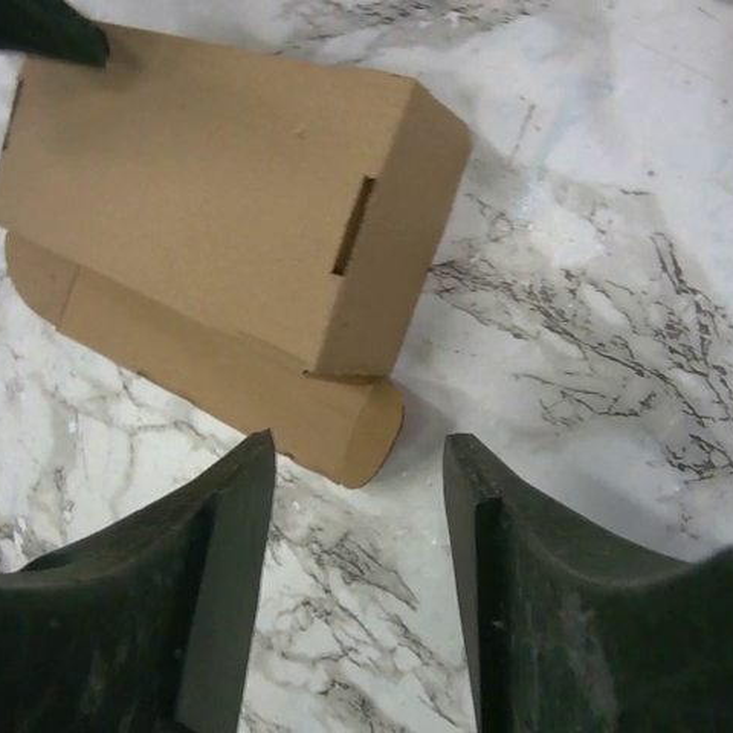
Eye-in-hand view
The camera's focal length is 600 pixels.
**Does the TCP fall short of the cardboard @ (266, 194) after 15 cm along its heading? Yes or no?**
no

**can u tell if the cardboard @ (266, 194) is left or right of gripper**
left

